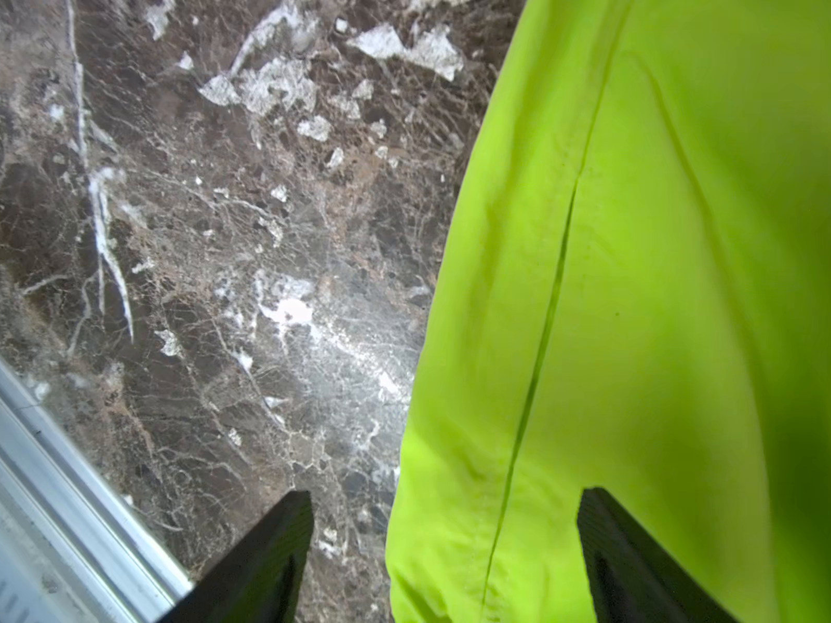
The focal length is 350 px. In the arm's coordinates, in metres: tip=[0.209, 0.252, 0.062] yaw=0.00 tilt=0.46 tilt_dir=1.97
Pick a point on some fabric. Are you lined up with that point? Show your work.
Fabric: pixel (686, 340)
Spot straight below the gripper: (465, 446)
Error right in the picture ≈ 0.077 m
Error up in the picture ≈ 0.041 m
Picture right, in the arm's axes = (cos(yaw), sin(yaw)) = (cos(0.00), sin(0.00)) = (1.000, 0.000)
Picture up, in the arm's axes = (-sin(yaw), cos(yaw)) = (0.000, 1.000)
Move = error right × picture right + error up × picture up = 0.077 × (1.000, 0.000) + 0.041 × (0.000, 1.000) = (0.077, 0.041) m
New position = tip + move = (0.209, 0.252) + (0.077, 0.041) = (0.286, 0.293) m
Distance to move = √(0.077² + 0.041²) = 0.087 m
Lined up (within 0.02 m)? 0.087 ≥ 0.02, so no
